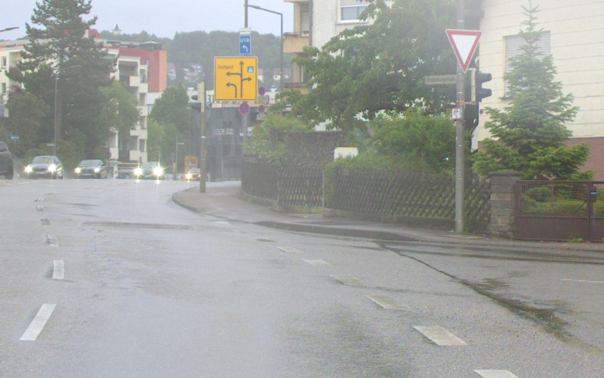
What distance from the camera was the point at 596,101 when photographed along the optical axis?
117 ft

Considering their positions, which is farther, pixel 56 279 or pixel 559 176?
pixel 559 176

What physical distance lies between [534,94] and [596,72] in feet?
12.8

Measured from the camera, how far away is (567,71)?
32206 millimetres

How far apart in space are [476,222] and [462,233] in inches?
20.2

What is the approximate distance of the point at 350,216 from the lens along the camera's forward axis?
35.4m

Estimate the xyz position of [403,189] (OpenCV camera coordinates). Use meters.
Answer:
(1.88, 0.00, 33.81)

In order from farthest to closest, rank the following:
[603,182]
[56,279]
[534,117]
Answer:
[534,117] > [603,182] > [56,279]

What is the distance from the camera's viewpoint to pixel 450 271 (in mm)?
22325

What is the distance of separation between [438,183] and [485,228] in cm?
154

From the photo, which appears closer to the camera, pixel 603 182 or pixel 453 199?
pixel 603 182

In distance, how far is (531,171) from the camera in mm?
31472

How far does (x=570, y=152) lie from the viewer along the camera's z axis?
31.6 metres

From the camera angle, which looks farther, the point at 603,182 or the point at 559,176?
the point at 559,176

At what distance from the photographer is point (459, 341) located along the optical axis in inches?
565

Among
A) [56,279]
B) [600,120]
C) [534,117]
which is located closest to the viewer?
[56,279]

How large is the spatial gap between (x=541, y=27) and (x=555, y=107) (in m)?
5.62

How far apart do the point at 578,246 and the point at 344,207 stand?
8.44m

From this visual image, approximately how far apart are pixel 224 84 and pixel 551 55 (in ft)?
87.8

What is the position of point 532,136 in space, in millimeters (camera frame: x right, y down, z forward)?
(4036, -918, 31994)

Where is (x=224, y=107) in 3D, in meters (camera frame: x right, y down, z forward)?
(-2.65, -2.78, 62.49)

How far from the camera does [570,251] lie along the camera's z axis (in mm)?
27348

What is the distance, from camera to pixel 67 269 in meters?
21.1
